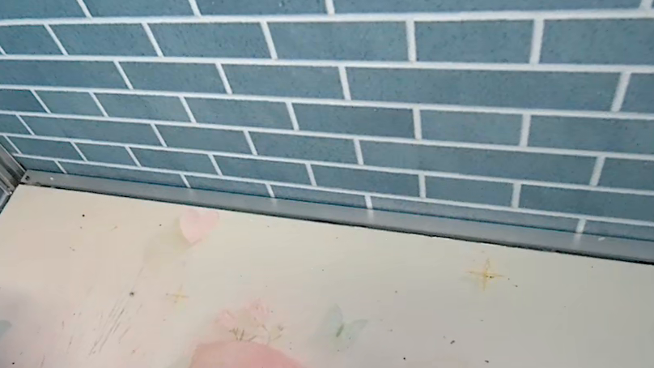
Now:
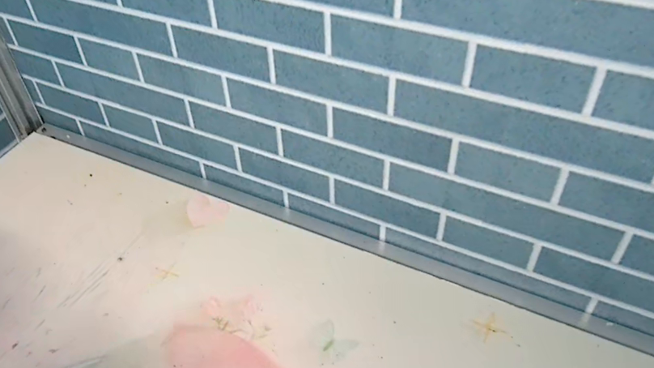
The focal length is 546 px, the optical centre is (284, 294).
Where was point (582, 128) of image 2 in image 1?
[533, 75]
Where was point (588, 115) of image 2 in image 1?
[536, 63]
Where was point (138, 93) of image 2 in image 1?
[106, 127]
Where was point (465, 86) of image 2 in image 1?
[412, 60]
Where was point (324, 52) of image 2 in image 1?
[270, 57]
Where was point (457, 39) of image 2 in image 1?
[394, 21]
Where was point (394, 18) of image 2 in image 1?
[329, 14]
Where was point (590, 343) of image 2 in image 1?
[584, 265]
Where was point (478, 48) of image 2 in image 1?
[416, 24]
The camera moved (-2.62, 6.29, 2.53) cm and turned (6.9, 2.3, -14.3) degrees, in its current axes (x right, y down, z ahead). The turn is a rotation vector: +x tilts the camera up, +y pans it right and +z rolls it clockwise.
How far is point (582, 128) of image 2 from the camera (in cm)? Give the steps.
Match in image 1: (533, 75)
Lens distortion: small, but non-square pixels can throw off triangulation
Depth: about 42.0 cm
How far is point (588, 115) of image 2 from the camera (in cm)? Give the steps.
Match in image 1: (536, 63)
Lens distortion: small, but non-square pixels can throw off triangulation
Depth: about 41.1 cm
